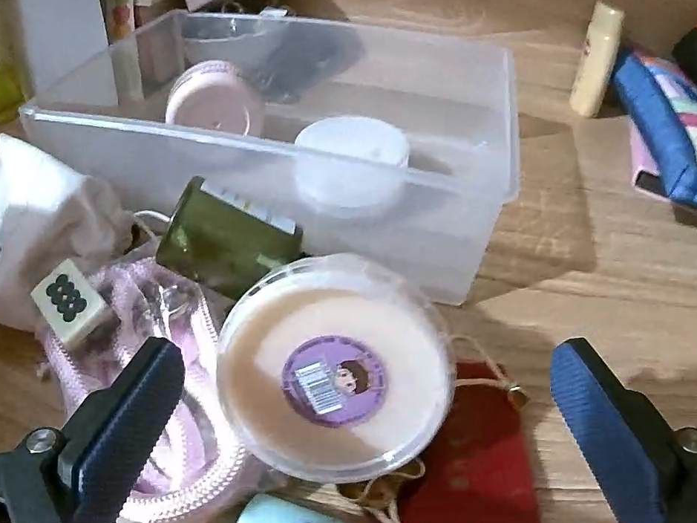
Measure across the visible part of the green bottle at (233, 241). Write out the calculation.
True size ~ 3.9 cm
Endpoints: (212, 288), (252, 202)
Size in the image = sqrt((252 - 212)**2 + (288 - 202)**2) = 95 px
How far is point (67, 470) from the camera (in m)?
0.057
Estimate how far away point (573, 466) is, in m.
0.151
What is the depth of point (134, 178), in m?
0.208
